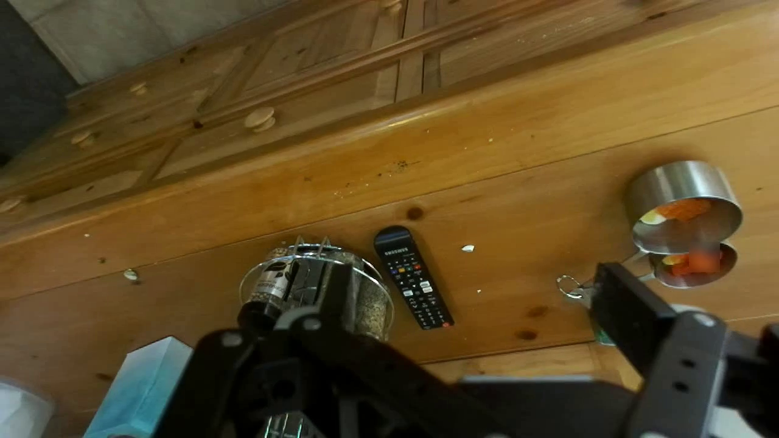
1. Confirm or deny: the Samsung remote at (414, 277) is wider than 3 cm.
yes
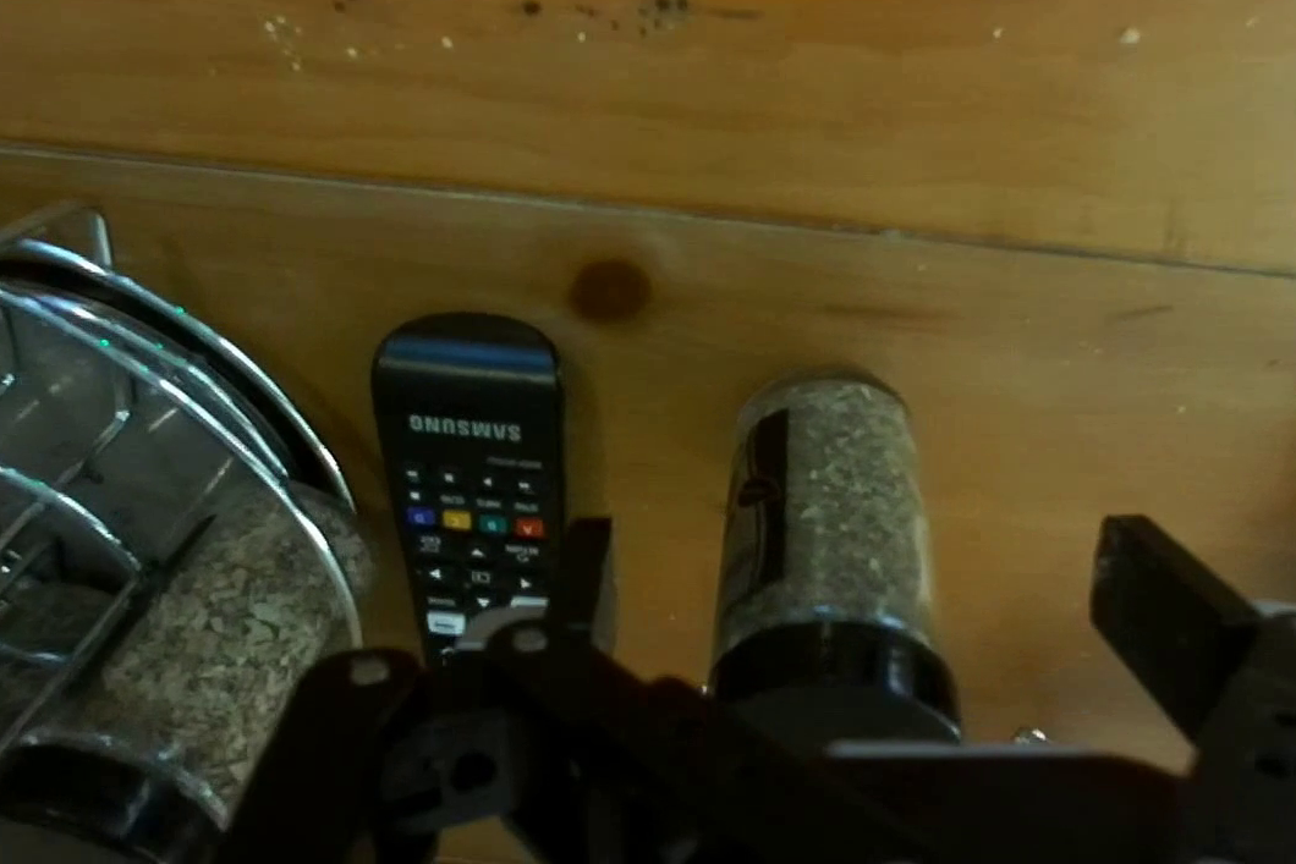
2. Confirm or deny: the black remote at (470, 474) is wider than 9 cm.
no
